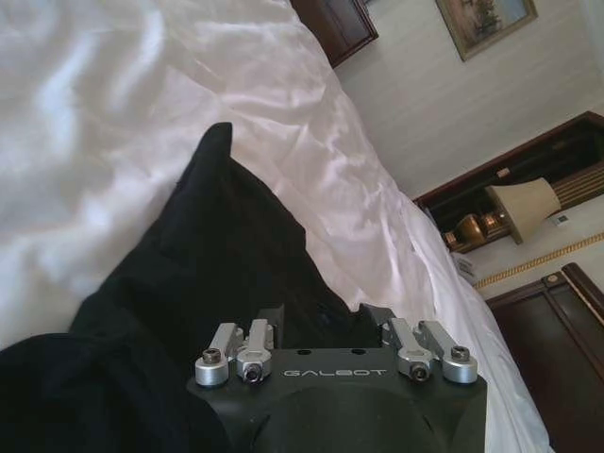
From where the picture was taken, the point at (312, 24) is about 265 cm away.
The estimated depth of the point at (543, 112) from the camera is 320 cm.
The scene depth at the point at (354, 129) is 129 cm.
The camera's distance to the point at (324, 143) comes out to 78 cm.
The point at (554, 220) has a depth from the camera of 244 cm.
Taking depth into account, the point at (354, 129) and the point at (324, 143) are 55 cm apart.
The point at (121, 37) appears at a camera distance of 32 cm.
